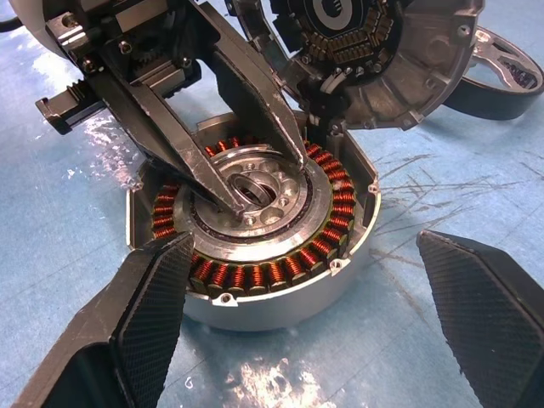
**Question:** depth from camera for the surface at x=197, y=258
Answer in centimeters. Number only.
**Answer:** 11.5

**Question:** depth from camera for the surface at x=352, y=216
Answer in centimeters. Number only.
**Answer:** 12.3

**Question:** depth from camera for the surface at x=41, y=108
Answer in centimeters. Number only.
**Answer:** 13.4

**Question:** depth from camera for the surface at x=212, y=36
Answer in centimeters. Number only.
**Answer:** 13.3

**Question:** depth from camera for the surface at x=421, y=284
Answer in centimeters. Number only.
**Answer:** 13.1

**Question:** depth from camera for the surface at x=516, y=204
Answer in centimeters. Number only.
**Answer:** 15.1

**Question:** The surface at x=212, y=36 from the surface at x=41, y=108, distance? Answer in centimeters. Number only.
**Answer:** 7.5

